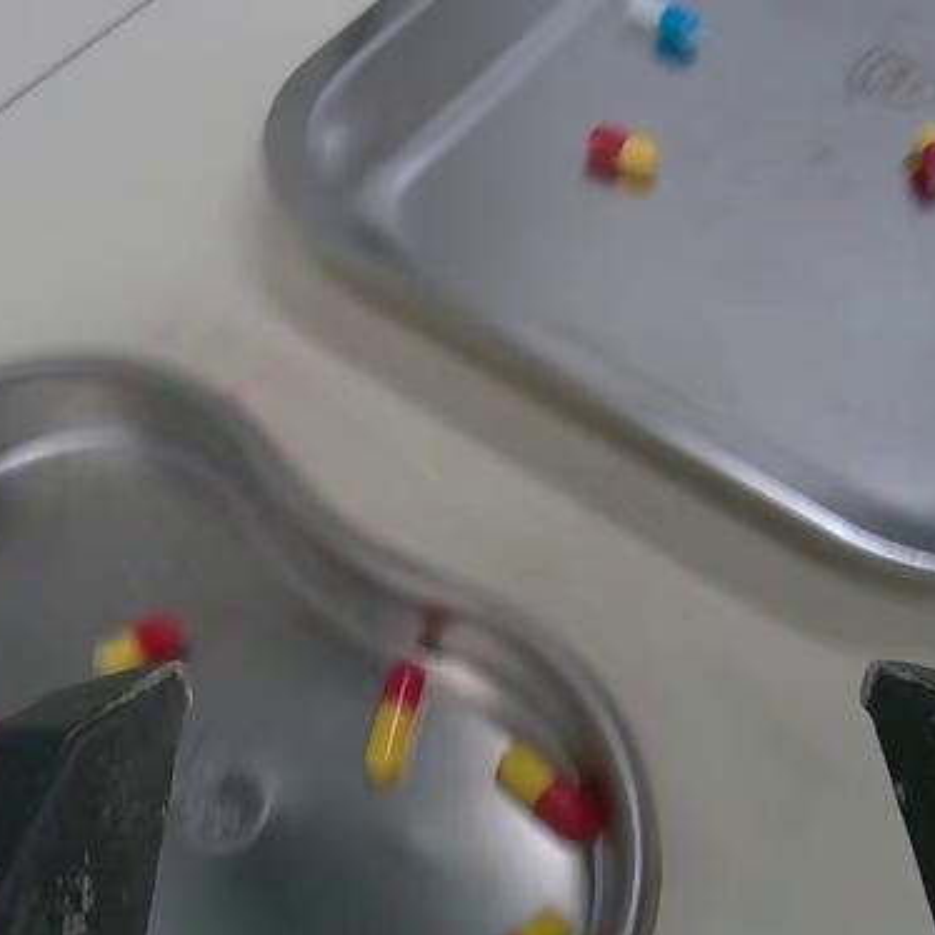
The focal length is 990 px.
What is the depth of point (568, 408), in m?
0.220
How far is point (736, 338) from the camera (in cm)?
23.0
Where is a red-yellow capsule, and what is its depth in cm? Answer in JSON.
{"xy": [396, 726], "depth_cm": 18.7}
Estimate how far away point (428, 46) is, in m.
0.255
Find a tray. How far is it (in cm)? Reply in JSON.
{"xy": [51, 501], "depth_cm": 21.4}
